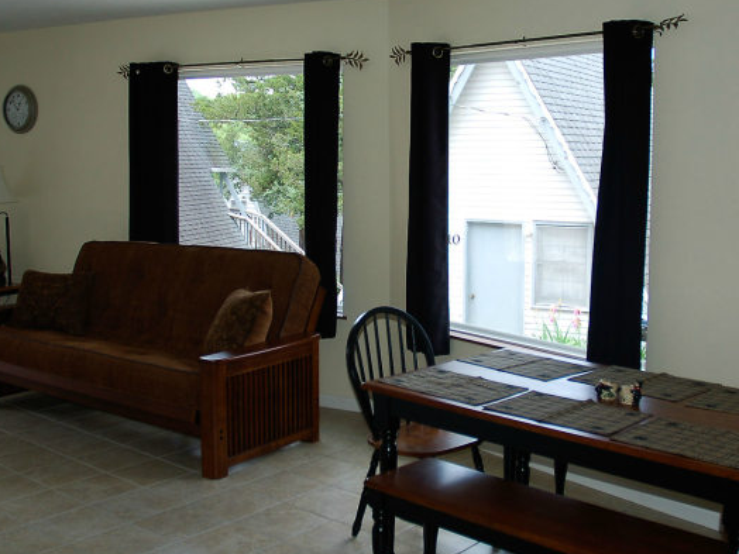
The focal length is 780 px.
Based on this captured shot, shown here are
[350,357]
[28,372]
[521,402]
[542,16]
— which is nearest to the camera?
[521,402]

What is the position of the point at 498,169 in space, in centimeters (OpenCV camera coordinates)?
(71, -59, 427)

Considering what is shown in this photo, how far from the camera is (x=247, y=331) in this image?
13.1 feet

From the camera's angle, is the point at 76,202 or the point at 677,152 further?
the point at 76,202

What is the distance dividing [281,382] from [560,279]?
5.07ft

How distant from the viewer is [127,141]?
18.6 ft

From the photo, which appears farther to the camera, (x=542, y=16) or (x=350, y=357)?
(x=542, y=16)

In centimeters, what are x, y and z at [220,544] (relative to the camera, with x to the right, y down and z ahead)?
(-58, 105, 315)

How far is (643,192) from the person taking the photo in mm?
3415

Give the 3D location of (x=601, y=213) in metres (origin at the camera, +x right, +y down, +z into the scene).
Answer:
(1.06, -0.29, 3.53)

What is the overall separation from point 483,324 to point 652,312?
111cm

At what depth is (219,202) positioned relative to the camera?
18.1ft

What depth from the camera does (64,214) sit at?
20.0ft

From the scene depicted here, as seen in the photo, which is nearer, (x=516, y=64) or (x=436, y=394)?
(x=436, y=394)

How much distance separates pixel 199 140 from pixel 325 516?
3054 mm

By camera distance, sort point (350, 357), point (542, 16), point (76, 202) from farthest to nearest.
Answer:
point (76, 202), point (542, 16), point (350, 357)

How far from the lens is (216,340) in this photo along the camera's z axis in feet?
13.1

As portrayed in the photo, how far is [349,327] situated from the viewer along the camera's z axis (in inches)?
192

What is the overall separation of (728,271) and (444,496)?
5.43ft

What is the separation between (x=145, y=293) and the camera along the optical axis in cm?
477

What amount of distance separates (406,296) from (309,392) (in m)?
0.75

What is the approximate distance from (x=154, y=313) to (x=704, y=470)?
3.46 m

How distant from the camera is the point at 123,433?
4527 mm
